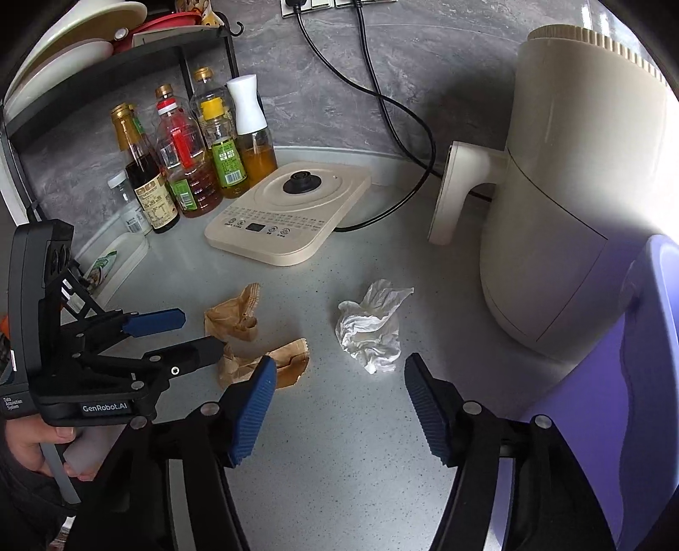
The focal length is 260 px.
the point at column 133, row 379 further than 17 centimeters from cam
No.
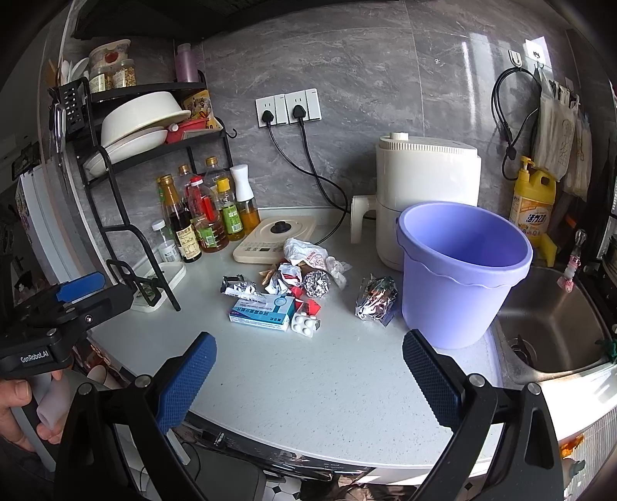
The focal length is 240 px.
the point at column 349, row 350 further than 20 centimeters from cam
Yes.
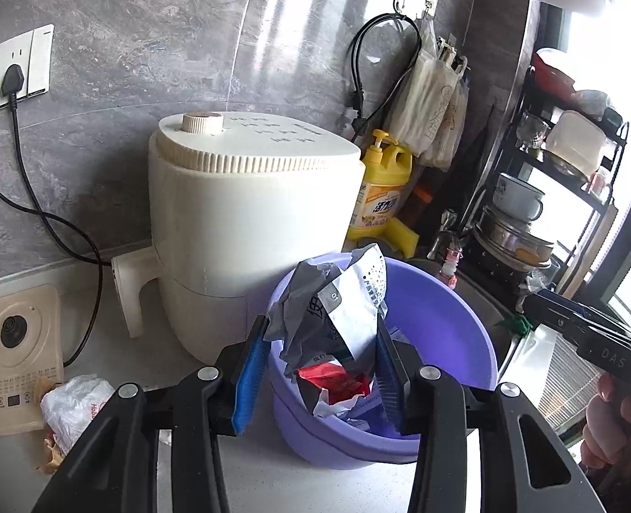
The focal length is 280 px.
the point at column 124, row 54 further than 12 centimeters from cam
Yes.
